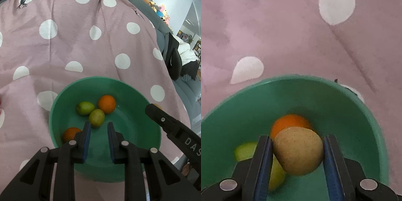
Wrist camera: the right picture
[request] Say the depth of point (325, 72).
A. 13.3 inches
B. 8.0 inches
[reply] A
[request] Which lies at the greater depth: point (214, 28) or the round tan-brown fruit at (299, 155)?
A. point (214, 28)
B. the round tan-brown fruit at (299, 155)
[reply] A
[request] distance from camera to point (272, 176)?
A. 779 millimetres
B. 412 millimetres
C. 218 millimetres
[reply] C
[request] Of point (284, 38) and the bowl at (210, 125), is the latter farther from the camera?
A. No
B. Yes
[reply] A
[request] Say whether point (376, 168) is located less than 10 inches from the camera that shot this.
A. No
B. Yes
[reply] B
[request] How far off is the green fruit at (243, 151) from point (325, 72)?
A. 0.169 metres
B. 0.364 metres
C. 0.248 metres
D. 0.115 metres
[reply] A
